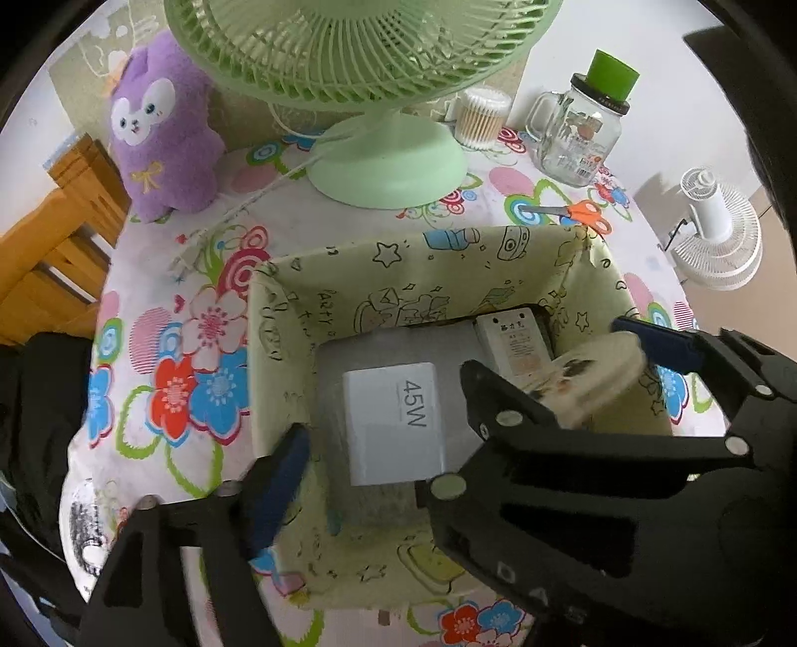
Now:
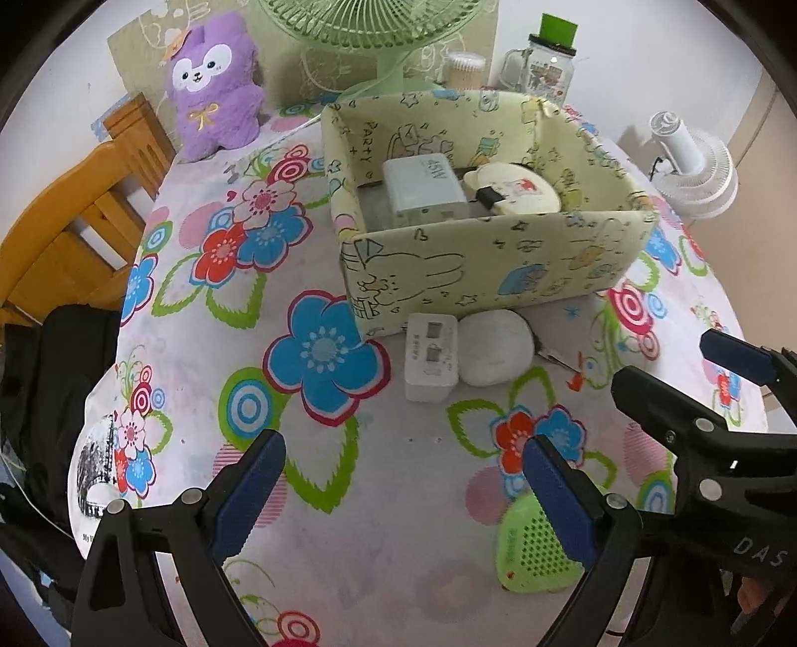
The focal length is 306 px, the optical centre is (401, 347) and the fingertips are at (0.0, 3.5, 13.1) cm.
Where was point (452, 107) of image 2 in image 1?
[455, 260]
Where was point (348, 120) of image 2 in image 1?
[292, 288]
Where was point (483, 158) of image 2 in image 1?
[489, 307]
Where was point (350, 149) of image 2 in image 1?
[302, 315]
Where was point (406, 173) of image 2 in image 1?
[371, 412]
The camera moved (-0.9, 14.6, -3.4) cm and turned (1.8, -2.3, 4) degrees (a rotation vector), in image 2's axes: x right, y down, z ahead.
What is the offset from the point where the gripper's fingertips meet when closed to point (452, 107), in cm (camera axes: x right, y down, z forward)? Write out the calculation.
Match in image 1: (455, 260)
Lens distortion: too large to triangulate
Estimated depth ≈ 18.2 cm
Right of the camera ≈ 4.0 cm
Down from the camera ≈ -18.7 cm
From the fingertips = (right, down, depth) - fingertips = (4.0, -18.7, 18.2) - (0.0, 3.5, 13.1) = (4.0, -22.2, 5.1) cm
Would the fingertips close on that exact spot? no
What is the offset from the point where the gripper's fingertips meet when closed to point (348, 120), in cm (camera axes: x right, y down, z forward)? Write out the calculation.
Match in image 1: (292, 288)
Lens distortion: too large to triangulate
Estimated depth ≈ 17.8 cm
Right of the camera ≈ -3.9 cm
Down from the camera ≈ -16.8 cm
From the fingertips = (right, down, depth) - fingertips = (-3.9, -16.8, 17.8) - (0.0, 3.5, 13.1) = (-3.9, -20.3, 4.7) cm
Would the fingertips close on that exact spot? no
